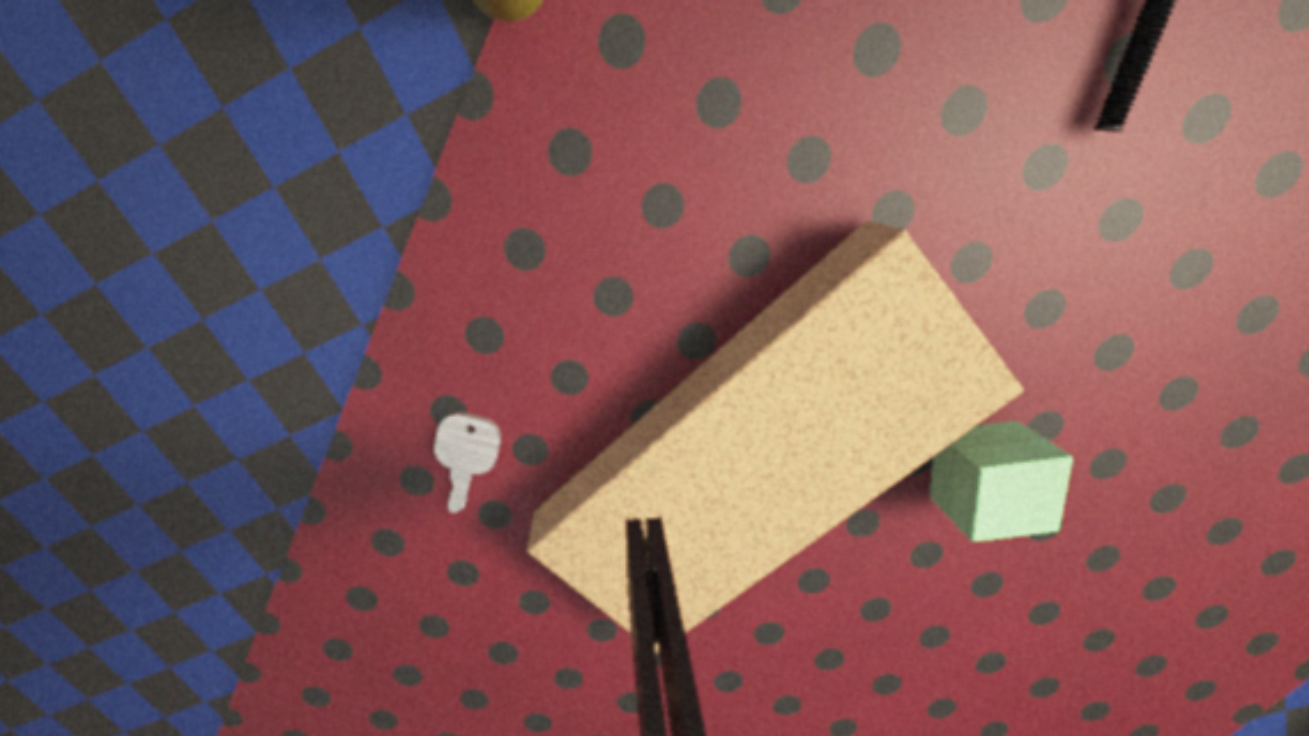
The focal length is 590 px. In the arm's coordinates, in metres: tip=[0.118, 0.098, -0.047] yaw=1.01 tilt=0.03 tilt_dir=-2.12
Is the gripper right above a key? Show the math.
Key: pixel (465, 451)
Going straight down, the gripper lands at: (635, 467)
Error right in the image ≈ -0.063 m
Error up in the image ≈ -0.004 m
Image right, in the arm's axes = (cos(yaw), sin(yaw)) = (cos(1.01), sin(1.01)) = (0.532, 0.847)
Image up, in the arm's axes = (-sin(yaw), cos(yaw)) = (-0.847, 0.532)
Move = error right × image right + error up × image up = -0.063 × (0.532, 0.847) + (-0.004) × (-0.847, 0.532) = (-0.030, -0.055) m
New position = tip + move = (0.118, 0.098) + (-0.030, -0.055) = (0.088, 0.043) m
Length of the move = √((-0.030)² + (-0.055)²) = 0.063 m
Lined up (within 0.02 m)? 0.063 ≥ 0.02, so no
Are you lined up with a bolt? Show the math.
Bolt: pixel (1135, 63)
Going straight down, the gripper lands at: (635, 467)
Error right in the image ≈ 0.147 m
Error up in the image ≈ 0.116 m
Image right, in the arm's axes = (cos(yaw), sin(yaw)) = (cos(1.01), sin(1.01)) = (0.532, 0.847)
Image up, in the arm's axes = (-sin(yaw), cos(yaw)) = (-0.847, 0.532)
Move = error right × image right + error up × image up = 0.147 × (0.532, 0.847) + 0.116 × (-0.847, 0.532) = (-0.020, 0.186) m
New position = tip + move = (0.118, 0.098) + (-0.020, 0.186) = (0.098, 0.284) m
Length of the move = √((-0.020)² + 0.186²) = 0.187 m
Lined up (within 0.02 m)? 0.187 ≥ 0.02, so no
